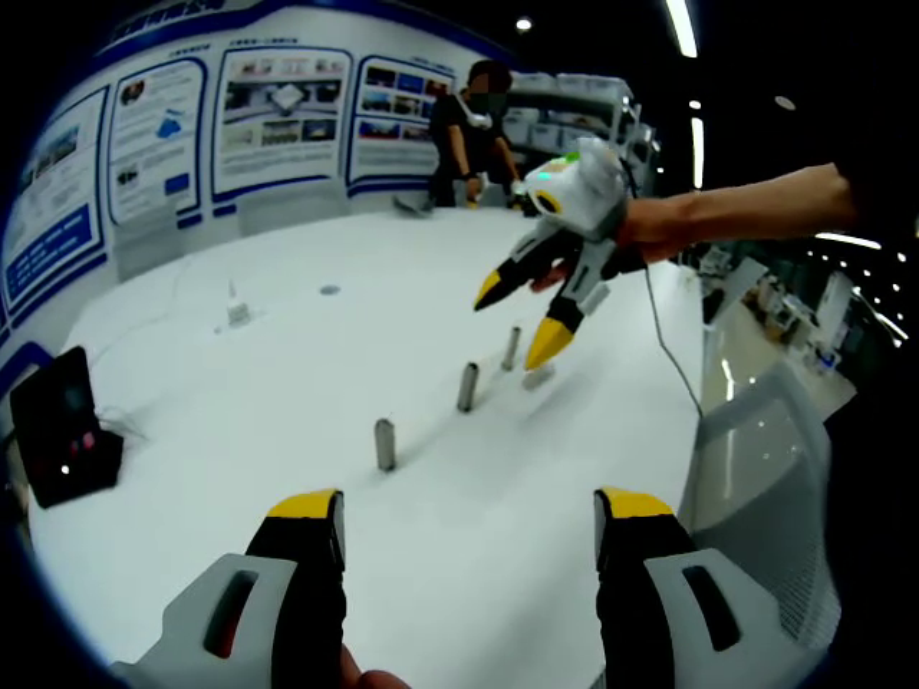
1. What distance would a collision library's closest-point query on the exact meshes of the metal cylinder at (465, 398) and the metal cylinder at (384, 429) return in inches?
3.6 in
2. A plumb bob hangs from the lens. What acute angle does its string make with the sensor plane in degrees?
34 degrees
